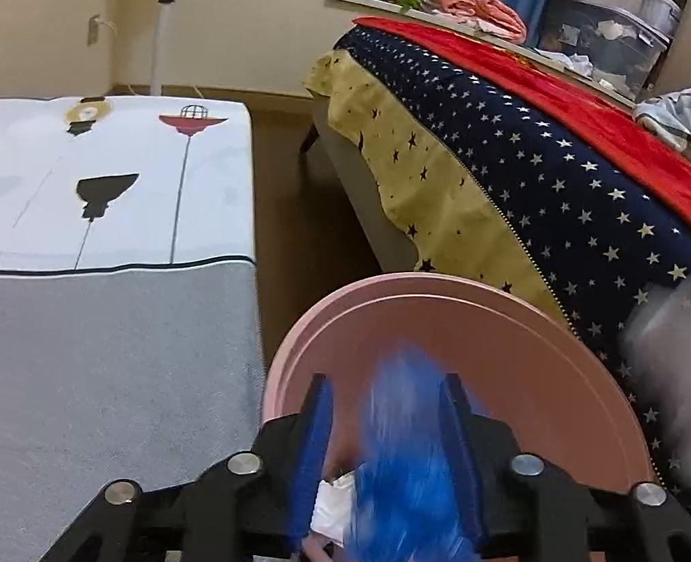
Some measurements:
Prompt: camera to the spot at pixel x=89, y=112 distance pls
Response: roughly 0.395 m

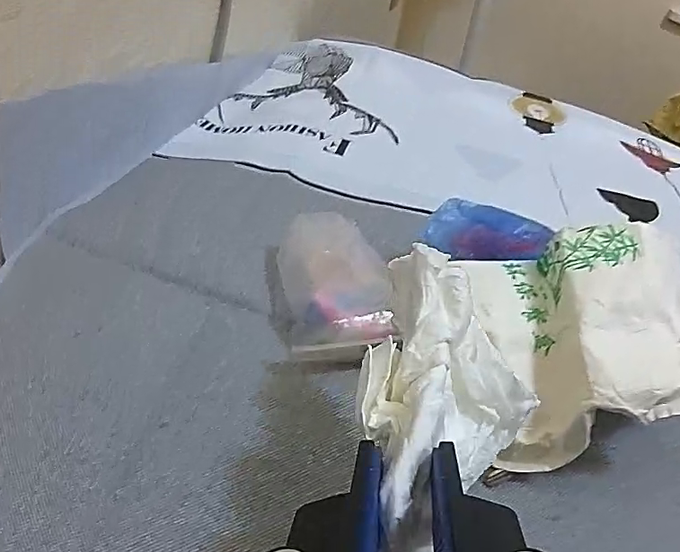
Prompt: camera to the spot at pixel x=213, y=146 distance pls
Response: roughly 0.374 m

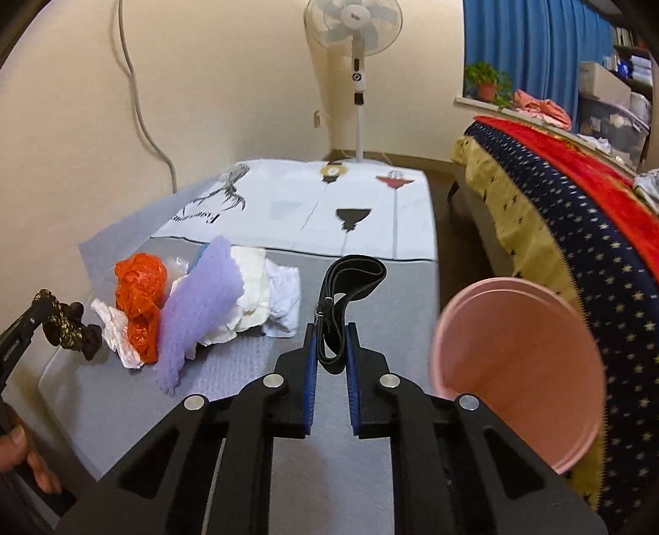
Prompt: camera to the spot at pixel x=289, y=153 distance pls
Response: roughly 0.962 m

